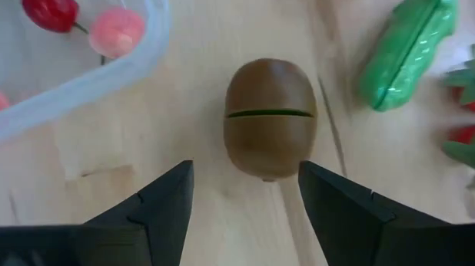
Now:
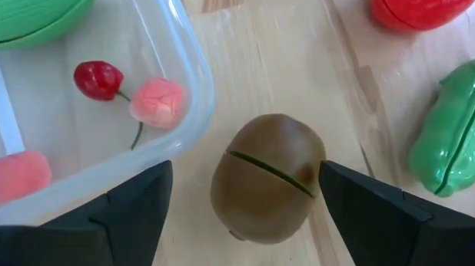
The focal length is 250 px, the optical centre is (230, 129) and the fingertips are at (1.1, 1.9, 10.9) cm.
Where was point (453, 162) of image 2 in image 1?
[393, 79]
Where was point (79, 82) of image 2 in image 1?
[29, 10]
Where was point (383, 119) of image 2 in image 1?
[340, 48]
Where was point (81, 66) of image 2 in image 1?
out of view
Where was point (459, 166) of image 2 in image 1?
[397, 84]
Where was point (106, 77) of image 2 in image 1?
[59, 4]
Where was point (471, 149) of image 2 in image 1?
[408, 69]
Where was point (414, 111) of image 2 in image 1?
[367, 40]
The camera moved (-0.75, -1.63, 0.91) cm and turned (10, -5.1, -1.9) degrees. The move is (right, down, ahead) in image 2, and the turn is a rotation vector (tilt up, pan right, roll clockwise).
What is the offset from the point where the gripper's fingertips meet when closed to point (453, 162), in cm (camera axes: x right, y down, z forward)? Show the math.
Same point in image 1: (393, 79)
Lens distortion: small
Without the rotation = (393, 79) rotated by (-10, 5.1, 1.9) degrees = (424, 128)
Disparity in y = 128 - 162 = -34 px
Pixels from centre = 128 - 129 = -1 px
Depth = (focal length * move down - pixels from centre * move ahead) / disparity = (250 * (-1.63) - (-1) * 0.91) / (-34) = (-407.5 - (-0.91)) / (-34) = -406.59 / (-34) = 12.0 cm
Right of the camera = (x - centre x) * depth / focal length = (453 - 230) * 12.0 / 250 = 10.7 cm
Down from the camera = (y - centre y) * depth / focal length = (162 - 129) * 12.0 / 250 = 1.6 cm
From the fingertips = (right, down, depth) - fingertips = (10.7, 1.6, 12.0) - (1.1, 1.9, 10.9) = (9.6, -0.3, 1.1) cm
Would the fingertips close on that exact spot? no
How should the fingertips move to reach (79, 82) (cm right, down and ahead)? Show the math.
Same point in image 1: (29, 10)
Lens distortion: small
Without the rotation = (29, 10) rotated by (-10, 5.1, 1.9) degrees = (77, 60)
Disparity in y = 60 - 82 = -22 px
Pixels from centre = 60 - 129 = -69 px
Depth = (focal length * move down - pixels from centre * move ahead) / disparity = (250 * (-1.63) - (-69) * 0.91) / (-22) = (-407.5 - (-62.79)) / (-22) = -344.71 / (-22) = 15.7 cm
Right of the camera = (x - centre x) * depth / focal length = (79 - 230) * 15.7 / 250 = -9.5 cm
Down from the camera = (y - centre y) * depth / focal length = (82 - 129) * 15.7 / 250 = -3.0 cm
From the fingertips = (right, down, depth) - fingertips = (-9.5, -3.0, 15.7) - (1.1, 1.9, 10.9) = (-10.6, -4.9, 4.8) cm
Would the fingertips close on that exact spot? no
